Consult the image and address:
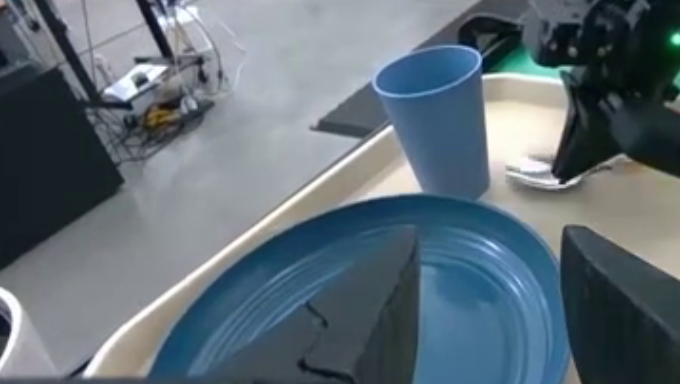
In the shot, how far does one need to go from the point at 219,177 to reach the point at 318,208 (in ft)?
6.82

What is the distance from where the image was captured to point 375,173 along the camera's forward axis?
1.759 ft

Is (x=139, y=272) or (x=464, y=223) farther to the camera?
(x=139, y=272)

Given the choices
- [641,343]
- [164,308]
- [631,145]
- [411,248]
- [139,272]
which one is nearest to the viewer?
[641,343]

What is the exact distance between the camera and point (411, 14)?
344.9 cm

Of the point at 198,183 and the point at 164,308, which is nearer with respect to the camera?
the point at 164,308

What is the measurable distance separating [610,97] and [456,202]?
0.13 metres

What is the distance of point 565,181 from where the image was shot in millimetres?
449

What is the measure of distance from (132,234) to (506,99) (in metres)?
2.02

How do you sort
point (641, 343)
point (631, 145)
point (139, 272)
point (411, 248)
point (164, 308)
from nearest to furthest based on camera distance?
point (641, 343), point (411, 248), point (631, 145), point (164, 308), point (139, 272)

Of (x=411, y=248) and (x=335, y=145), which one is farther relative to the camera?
(x=335, y=145)

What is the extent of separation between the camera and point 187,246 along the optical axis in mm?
2209

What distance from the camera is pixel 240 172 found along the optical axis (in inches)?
99.68

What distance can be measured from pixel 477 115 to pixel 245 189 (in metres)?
2.01

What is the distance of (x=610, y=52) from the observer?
0.37m

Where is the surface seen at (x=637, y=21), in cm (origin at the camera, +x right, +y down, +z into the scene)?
(18.6, -10.6, 35.7)

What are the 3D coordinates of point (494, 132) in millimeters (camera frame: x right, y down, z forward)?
(143, -55, 552)

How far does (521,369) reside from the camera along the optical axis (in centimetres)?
33.2

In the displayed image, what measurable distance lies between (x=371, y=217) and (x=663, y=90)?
0.736 feet

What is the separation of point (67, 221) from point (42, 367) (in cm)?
252.1

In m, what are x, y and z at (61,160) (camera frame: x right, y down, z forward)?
(-1.064, -0.129, 2.567)

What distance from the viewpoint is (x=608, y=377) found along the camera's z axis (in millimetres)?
80

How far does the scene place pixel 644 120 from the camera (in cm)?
34.2
